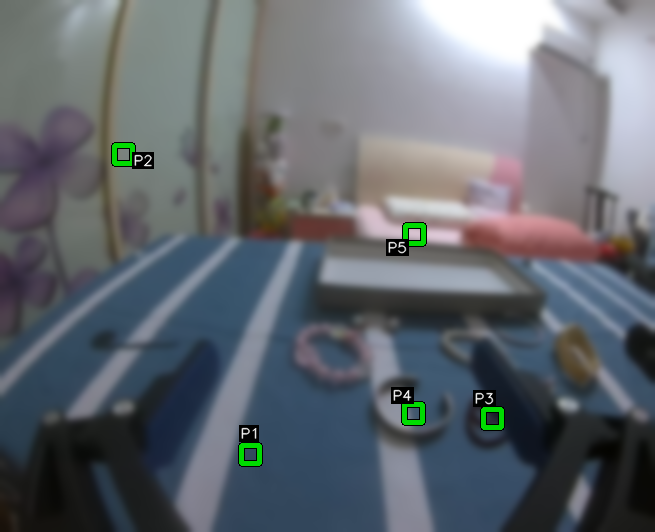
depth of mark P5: 69.9 in
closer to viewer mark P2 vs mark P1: Mark P1
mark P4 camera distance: 8.7 in
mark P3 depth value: 7.9 in
